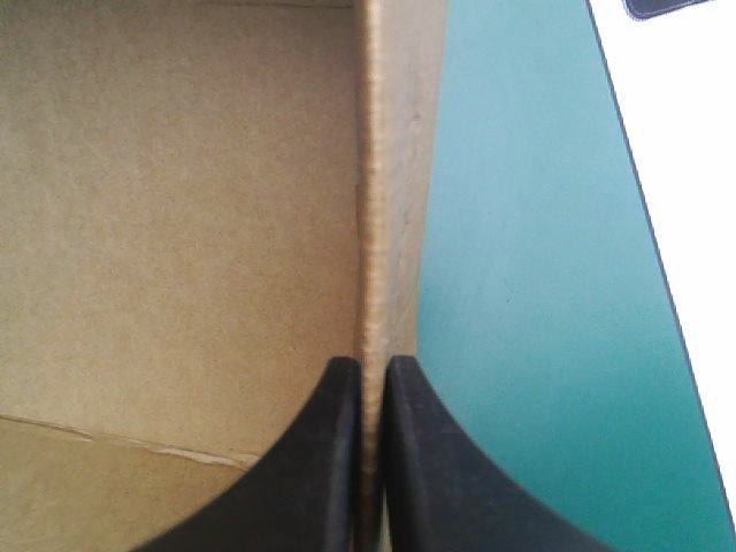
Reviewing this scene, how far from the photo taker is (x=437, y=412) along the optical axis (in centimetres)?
9.5

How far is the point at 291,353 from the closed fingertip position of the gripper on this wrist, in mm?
86

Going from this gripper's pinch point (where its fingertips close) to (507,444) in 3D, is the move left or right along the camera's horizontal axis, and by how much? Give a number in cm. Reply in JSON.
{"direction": "right", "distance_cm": 6.9}

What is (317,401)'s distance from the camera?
9.7 centimetres

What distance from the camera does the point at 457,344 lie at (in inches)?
11.22

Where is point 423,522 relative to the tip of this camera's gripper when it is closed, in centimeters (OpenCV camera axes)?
(0.5, -0.1, -5.8)

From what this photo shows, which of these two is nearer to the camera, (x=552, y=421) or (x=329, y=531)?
(x=329, y=531)

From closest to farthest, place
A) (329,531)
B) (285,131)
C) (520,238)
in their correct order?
(329,531) < (285,131) < (520,238)

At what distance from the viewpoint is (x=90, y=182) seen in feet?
0.677

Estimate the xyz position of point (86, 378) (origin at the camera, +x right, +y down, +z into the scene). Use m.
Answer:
(-0.111, 0.051, 0.226)

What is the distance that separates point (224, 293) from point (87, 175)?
65 millimetres

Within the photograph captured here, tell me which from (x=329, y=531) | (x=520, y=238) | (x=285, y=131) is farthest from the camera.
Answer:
(x=520, y=238)

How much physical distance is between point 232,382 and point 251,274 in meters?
0.043

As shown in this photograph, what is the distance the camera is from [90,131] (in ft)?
0.663

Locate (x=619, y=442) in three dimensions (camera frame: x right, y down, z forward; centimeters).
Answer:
(12.7, 9.7, 28.8)

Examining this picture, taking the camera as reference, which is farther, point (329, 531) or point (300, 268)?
point (300, 268)

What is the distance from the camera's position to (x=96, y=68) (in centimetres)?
19.6

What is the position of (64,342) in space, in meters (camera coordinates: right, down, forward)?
(-0.118, 0.036, 0.224)

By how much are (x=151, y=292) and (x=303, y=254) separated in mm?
62

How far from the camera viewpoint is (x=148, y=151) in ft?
0.652

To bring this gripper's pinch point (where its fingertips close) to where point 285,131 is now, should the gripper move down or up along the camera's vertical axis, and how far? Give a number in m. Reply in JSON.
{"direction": "up", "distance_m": 0.071}

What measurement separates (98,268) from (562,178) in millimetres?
215

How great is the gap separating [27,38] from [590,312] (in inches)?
10.53

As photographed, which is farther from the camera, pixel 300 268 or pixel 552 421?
pixel 552 421

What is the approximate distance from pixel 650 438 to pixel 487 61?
0.676 ft

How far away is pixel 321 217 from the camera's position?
0.191m

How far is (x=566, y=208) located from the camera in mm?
286
